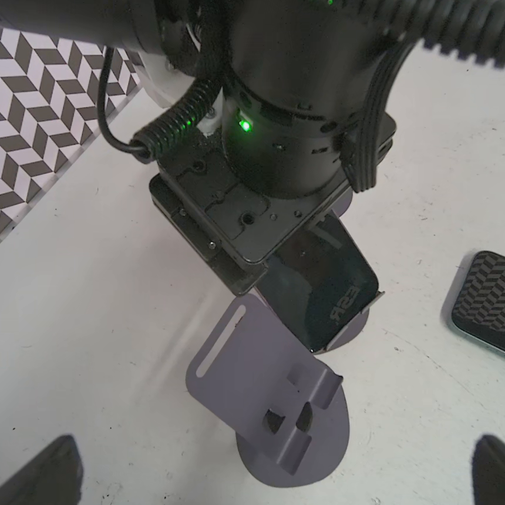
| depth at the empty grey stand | 0.226 m |
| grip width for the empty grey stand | 0.062 m |
